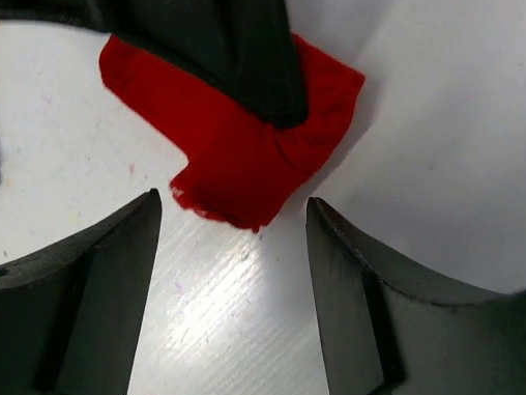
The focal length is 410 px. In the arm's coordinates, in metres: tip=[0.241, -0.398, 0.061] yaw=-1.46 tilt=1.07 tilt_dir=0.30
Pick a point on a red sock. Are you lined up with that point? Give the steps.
Red sock: pixel (246, 164)
Where the gripper would land, going straight down: (249, 206)
Gap right in the picture ≈ 0.001 m
Gap up in the picture ≈ 0.017 m
Picture right, in the arm's axes = (cos(yaw), sin(yaw)) = (cos(-1.46), sin(-1.46)) = (0.111, -0.994)
Picture up, in the arm's axes = (-sin(yaw), cos(yaw)) = (0.994, 0.111)
Move = gap right × picture right + gap up × picture up = 0.001 × (0.111, -0.994) + 0.017 × (0.994, 0.111) = (0.017, 0.001) m
New position = tip + move = (0.241, -0.398) + (0.017, 0.001) = (0.258, -0.397) m
Length of the move = √(0.017² + 0.001²) = 0.017 m
Lined up (within 0.02 m)? 0.017 < 0.02, so yes
